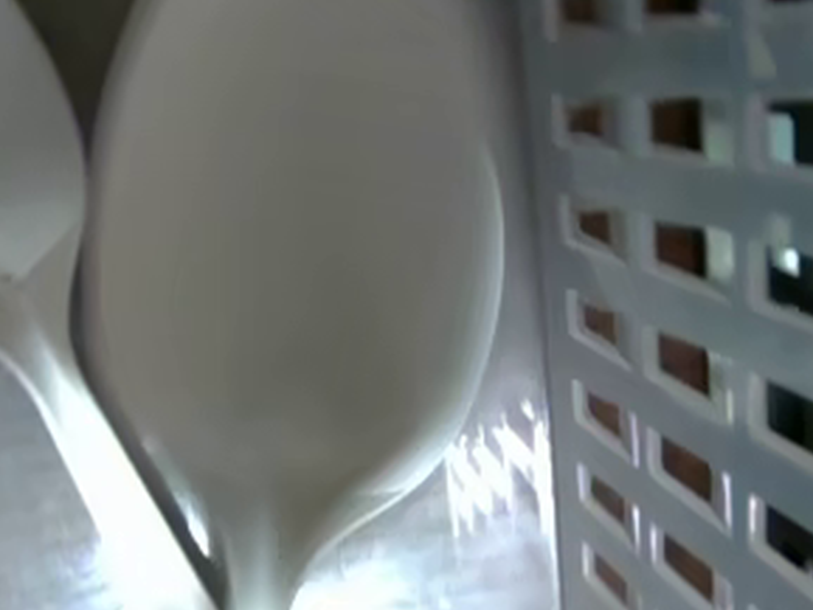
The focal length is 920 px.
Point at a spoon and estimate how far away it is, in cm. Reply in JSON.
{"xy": [296, 231], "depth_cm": 12.6}
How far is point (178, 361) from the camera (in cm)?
12.9
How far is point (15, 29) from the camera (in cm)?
11.9
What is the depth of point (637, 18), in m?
0.102
